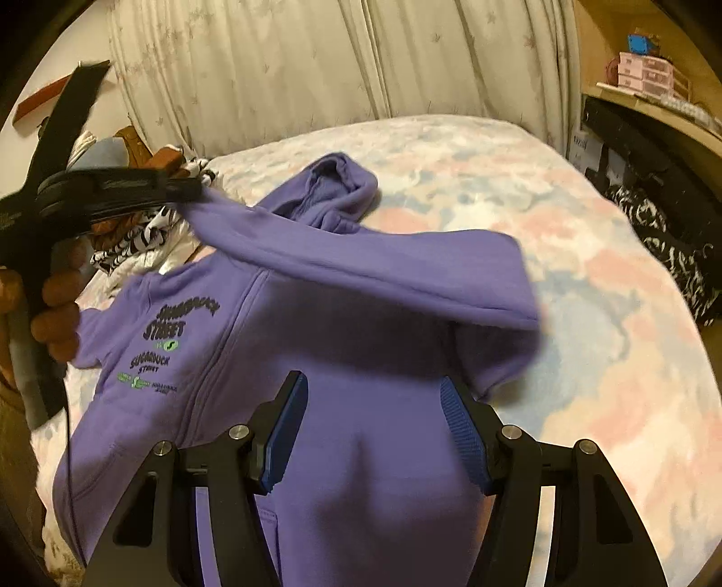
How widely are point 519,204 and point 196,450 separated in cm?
51.3

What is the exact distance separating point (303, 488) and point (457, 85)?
1.450 metres

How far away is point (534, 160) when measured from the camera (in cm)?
53.7

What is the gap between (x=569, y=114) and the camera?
2.406ft

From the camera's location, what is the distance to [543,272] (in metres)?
0.293

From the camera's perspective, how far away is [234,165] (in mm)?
921

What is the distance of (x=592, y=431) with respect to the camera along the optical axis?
16.0 centimetres

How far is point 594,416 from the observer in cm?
16.7

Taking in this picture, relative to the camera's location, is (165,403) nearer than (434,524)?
No

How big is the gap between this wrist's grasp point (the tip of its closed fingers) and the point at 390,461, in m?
0.091

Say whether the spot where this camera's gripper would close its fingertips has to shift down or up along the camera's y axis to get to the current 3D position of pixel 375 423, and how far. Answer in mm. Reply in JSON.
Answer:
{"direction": "down", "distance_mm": 51}

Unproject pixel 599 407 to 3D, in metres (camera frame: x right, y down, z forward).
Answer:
(0.199, 0.085, 0.170)

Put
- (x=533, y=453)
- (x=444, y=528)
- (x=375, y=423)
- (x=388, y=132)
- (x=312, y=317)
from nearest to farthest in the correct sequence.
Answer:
(x=533, y=453), (x=444, y=528), (x=375, y=423), (x=312, y=317), (x=388, y=132)

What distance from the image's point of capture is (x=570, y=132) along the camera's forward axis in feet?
2.612

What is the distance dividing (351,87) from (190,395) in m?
1.367

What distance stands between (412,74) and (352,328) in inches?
50.25

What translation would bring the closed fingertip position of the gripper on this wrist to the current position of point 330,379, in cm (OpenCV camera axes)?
(-3.5, 2.4, 10.6)

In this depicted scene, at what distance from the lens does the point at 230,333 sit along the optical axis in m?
0.284

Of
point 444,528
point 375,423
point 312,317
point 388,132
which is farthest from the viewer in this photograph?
point 388,132

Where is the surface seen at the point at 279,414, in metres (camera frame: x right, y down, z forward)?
(-0.030, 0.035, 0.086)

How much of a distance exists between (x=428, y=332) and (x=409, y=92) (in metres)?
1.268

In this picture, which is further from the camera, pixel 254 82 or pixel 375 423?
pixel 254 82

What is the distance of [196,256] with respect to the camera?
46.6 cm

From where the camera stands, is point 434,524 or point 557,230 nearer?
point 434,524

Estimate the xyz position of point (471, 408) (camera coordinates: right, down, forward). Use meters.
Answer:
(0.037, 0.036, 0.091)

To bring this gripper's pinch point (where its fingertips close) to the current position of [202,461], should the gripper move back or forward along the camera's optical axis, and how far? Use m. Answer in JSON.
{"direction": "back", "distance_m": 0.065}

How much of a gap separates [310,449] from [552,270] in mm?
328
